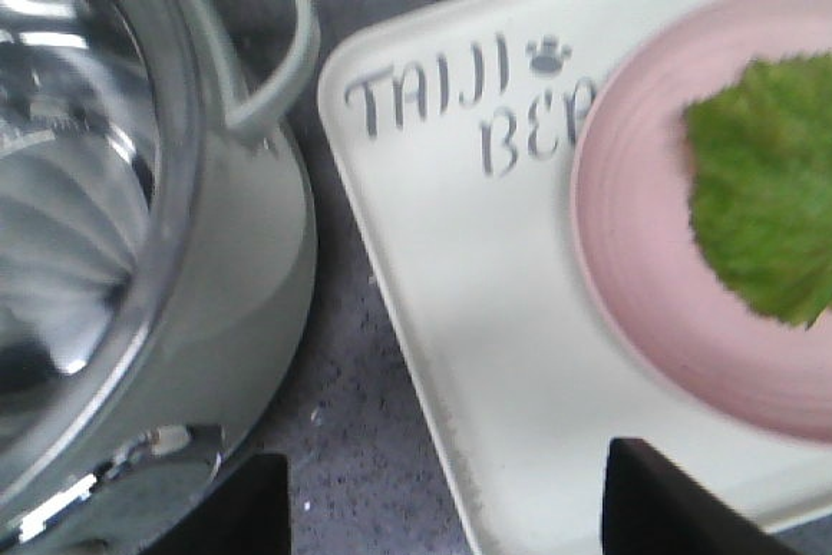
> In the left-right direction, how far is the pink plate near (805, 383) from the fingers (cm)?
15 centimeters right.
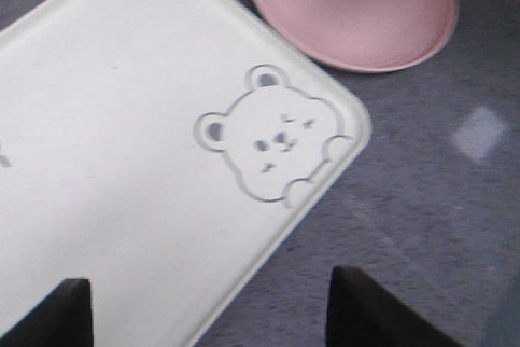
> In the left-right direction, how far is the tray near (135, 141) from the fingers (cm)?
5 centimeters left.
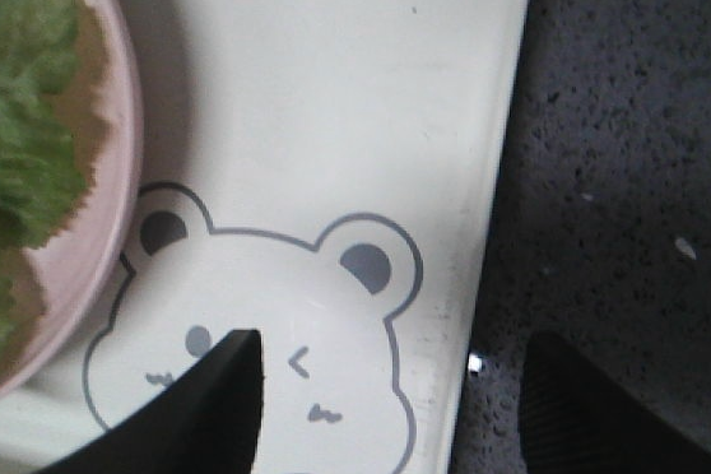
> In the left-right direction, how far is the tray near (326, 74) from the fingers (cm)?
2 centimeters left.
